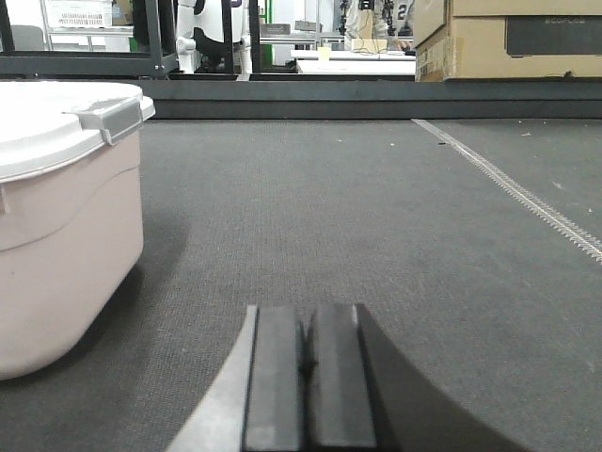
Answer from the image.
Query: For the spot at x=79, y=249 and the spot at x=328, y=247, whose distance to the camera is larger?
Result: The spot at x=328, y=247
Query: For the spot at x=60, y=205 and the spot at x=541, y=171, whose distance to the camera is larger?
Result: The spot at x=541, y=171
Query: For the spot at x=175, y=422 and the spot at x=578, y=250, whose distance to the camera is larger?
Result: The spot at x=578, y=250
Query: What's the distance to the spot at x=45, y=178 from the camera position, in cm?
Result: 25.1 cm
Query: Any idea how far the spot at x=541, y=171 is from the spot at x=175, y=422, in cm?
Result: 61.4 cm
